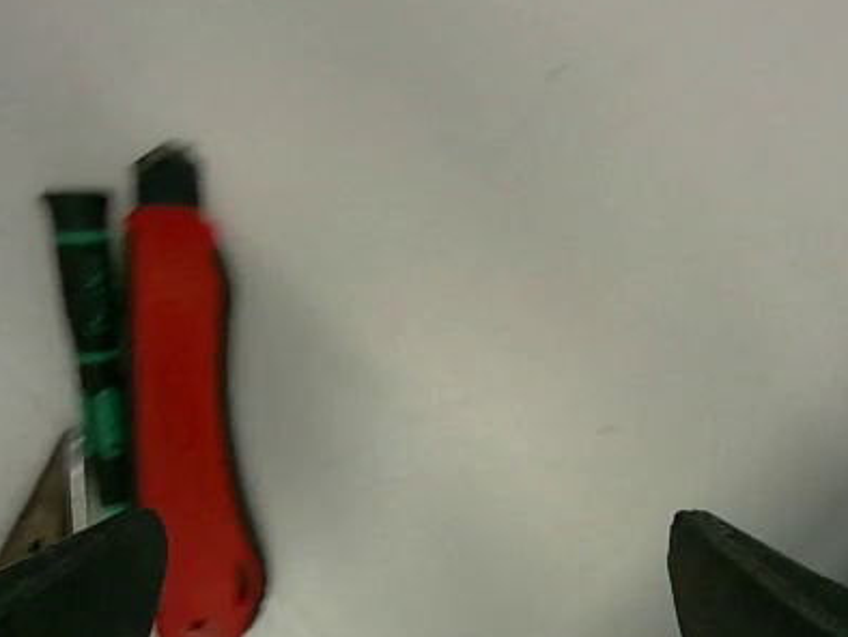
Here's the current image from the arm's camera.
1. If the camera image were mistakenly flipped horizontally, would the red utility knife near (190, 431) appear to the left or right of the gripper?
right
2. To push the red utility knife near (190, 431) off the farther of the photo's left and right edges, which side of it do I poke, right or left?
left
